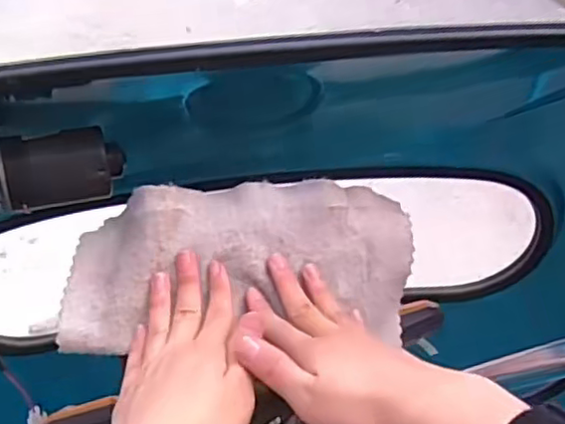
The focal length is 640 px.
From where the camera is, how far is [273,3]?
2.53m

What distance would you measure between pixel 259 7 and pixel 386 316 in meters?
2.16

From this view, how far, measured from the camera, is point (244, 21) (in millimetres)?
2413

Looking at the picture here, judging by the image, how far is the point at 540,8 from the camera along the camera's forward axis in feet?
8.26

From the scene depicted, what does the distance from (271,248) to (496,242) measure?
3.846 ft

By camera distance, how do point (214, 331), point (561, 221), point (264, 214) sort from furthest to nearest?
point (561, 221), point (264, 214), point (214, 331)

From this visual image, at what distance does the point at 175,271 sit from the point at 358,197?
0.16 metres

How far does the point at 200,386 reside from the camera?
1.298 feet

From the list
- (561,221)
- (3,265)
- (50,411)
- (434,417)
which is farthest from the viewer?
(3,265)

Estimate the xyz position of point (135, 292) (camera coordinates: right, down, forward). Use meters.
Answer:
(-0.111, 0.061, 0.486)

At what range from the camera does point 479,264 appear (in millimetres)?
1596

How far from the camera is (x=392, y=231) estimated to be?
0.54m

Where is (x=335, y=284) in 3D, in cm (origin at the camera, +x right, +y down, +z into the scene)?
(4.2, 5.7, 51.0)

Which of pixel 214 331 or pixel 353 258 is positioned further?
pixel 353 258

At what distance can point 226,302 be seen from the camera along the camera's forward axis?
0.48 metres

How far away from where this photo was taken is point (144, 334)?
1.546ft

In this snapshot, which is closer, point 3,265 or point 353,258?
point 353,258

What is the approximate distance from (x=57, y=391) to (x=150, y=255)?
0.763ft

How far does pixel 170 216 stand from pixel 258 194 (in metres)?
0.07

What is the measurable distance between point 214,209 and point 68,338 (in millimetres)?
146

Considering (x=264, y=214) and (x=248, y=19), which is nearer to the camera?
(x=264, y=214)

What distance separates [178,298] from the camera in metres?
0.48

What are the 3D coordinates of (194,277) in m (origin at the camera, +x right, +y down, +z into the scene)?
(-0.067, 0.050, 0.489)
